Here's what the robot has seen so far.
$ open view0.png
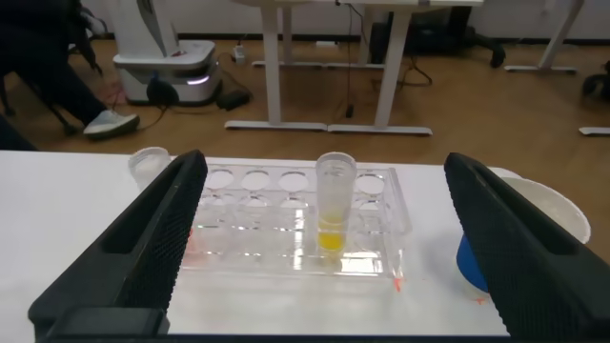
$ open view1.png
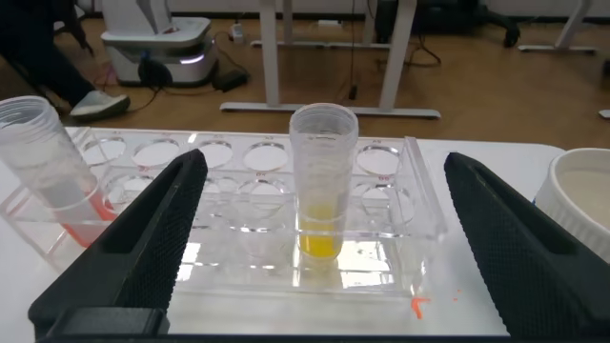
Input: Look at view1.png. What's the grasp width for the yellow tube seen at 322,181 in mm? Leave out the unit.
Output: 27
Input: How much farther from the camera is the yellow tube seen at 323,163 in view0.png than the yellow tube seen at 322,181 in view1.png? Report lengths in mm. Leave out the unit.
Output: 90
